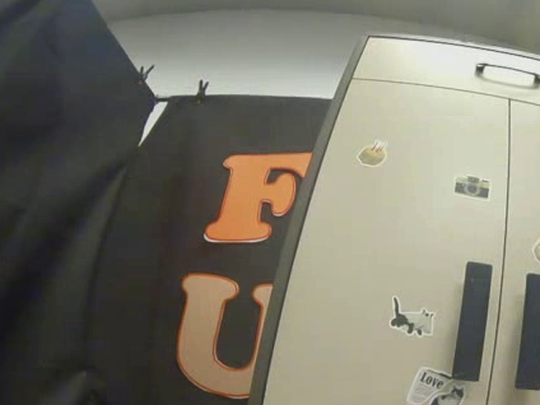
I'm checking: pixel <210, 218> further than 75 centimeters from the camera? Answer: Yes
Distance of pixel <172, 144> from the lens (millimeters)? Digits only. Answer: 1263
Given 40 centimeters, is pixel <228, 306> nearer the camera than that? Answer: No
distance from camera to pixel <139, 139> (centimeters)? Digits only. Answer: 126.2
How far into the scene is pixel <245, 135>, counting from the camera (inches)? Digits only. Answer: 48.1
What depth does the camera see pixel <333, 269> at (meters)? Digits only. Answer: 0.450
